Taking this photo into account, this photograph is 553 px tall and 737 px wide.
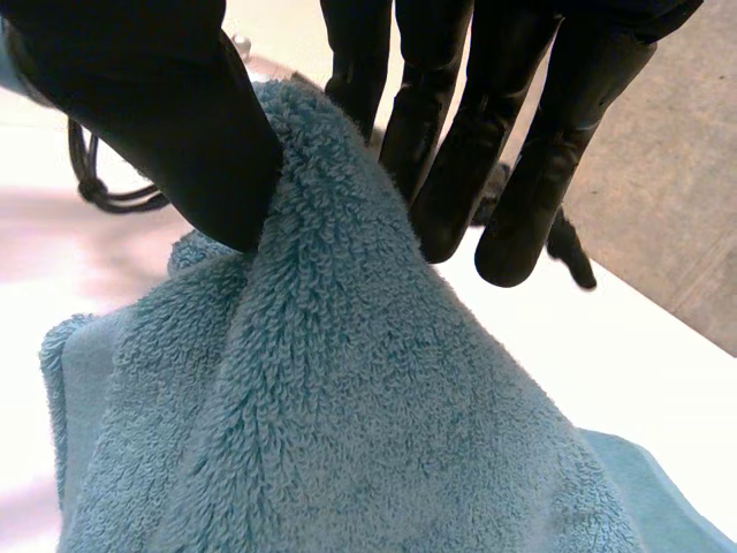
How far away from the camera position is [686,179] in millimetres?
678

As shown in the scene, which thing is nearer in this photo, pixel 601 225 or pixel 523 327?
pixel 523 327

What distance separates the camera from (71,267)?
1.402 feet

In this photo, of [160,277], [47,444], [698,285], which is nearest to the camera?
[47,444]

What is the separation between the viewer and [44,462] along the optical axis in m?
0.287

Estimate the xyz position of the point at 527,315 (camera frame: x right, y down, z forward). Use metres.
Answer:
(0.212, 0.055, 0.587)

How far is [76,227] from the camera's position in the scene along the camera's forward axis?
1.547 ft

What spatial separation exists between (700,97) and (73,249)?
0.840m

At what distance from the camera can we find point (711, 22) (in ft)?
2.098

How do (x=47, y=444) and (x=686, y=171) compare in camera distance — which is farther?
(x=686, y=171)

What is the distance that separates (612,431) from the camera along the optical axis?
1.476 feet

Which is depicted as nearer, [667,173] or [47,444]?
[47,444]

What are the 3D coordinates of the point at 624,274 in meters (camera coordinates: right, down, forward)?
(0.440, 0.003, 0.762)

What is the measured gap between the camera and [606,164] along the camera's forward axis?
0.774 metres

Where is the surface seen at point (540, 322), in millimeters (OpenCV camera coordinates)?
(226, 63, 581)

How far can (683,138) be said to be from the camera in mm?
677

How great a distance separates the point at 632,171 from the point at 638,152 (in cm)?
3.0

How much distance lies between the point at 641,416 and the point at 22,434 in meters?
0.554

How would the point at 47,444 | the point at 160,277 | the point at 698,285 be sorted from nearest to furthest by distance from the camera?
1. the point at 47,444
2. the point at 160,277
3. the point at 698,285

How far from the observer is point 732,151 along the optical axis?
2.068ft

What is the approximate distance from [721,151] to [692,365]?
31.0 cm

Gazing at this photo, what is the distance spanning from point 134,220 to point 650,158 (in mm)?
755

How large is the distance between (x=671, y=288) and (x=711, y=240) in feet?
0.296
